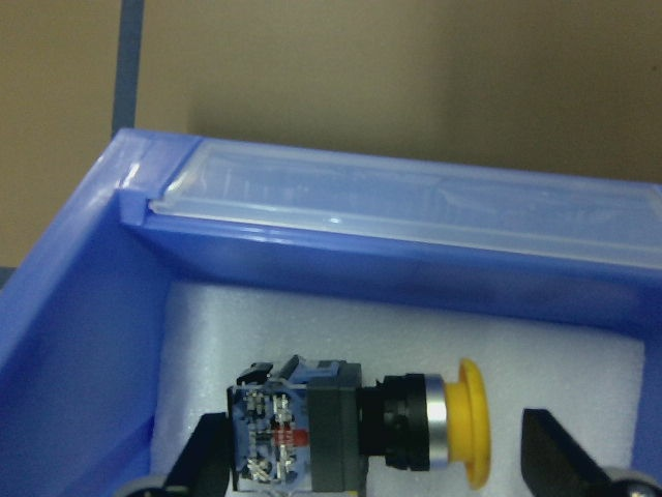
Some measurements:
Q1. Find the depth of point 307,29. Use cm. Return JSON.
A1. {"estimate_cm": 20.1}

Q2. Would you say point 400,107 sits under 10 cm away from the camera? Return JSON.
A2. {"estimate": false}

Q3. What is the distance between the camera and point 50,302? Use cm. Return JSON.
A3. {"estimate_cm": 11.5}

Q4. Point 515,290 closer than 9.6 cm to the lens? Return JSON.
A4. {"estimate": false}

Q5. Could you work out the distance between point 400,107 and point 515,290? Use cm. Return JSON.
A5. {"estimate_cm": 9.2}

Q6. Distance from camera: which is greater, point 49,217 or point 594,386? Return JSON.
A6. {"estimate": "point 49,217"}

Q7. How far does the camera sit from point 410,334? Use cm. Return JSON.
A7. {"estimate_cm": 17.6}

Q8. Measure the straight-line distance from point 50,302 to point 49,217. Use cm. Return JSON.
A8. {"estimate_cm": 11.1}

